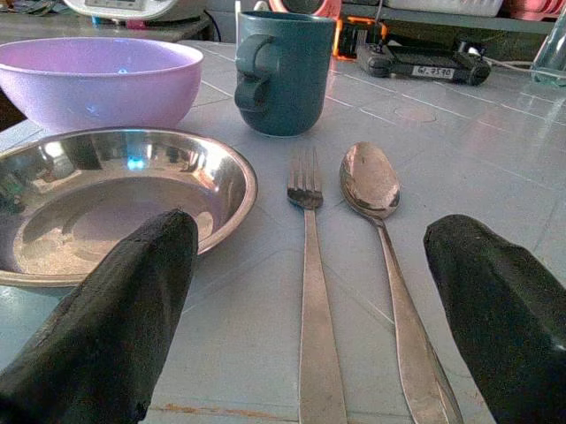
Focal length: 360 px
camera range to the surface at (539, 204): 0.25 meters.
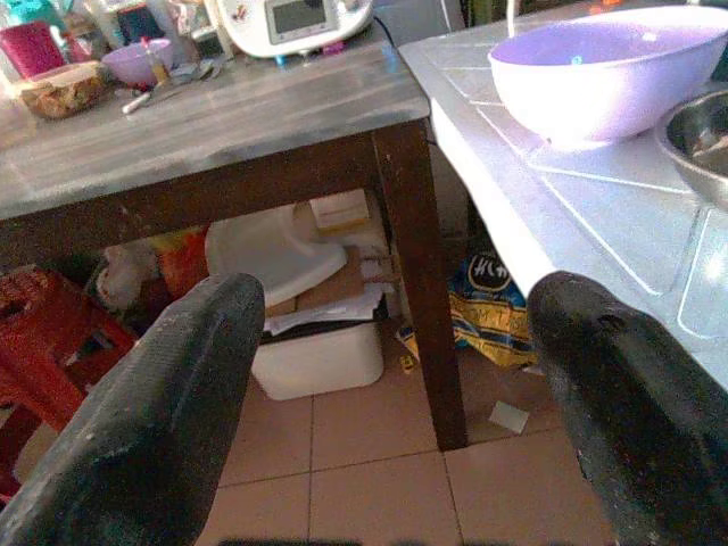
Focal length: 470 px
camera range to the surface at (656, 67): 0.24 meters.
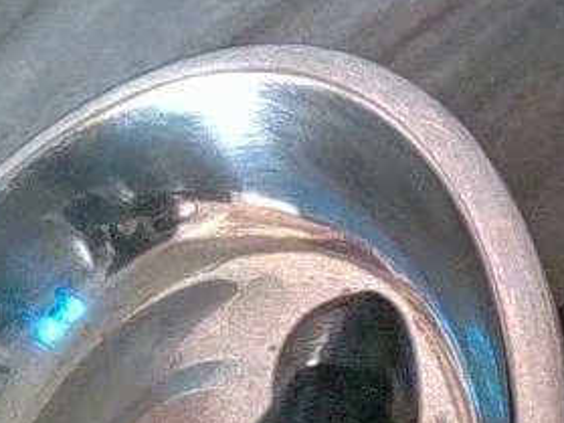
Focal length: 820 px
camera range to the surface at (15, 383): 0.18 meters.
